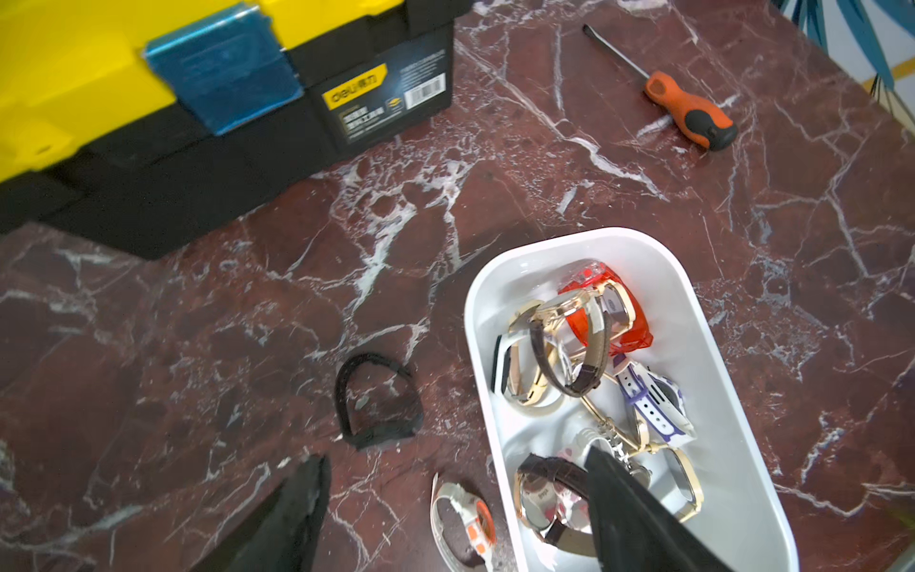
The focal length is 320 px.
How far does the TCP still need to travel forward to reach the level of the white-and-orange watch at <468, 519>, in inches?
2.6 in
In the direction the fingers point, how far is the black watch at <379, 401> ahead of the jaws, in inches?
5.4 in
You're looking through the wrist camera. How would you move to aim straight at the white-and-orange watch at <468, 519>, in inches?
right 0.3 in; down 5.9 in
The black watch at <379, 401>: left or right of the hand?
left
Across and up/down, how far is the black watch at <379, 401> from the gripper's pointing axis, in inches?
left 2.6 in; down 4.6 in
